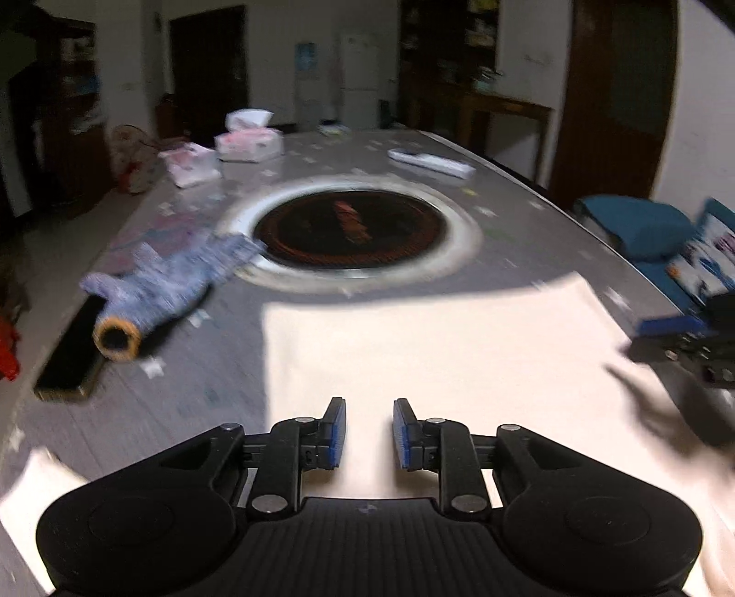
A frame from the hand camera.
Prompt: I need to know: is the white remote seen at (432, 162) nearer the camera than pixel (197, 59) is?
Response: Yes

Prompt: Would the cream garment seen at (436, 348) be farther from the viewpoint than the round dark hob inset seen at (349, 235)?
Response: No

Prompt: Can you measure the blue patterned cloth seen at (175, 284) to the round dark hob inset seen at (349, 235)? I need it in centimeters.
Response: Approximately 19.1cm

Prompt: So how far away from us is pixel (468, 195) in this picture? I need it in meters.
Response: Approximately 0.464m

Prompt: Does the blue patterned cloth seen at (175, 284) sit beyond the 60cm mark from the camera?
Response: No

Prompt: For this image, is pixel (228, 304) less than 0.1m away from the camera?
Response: No

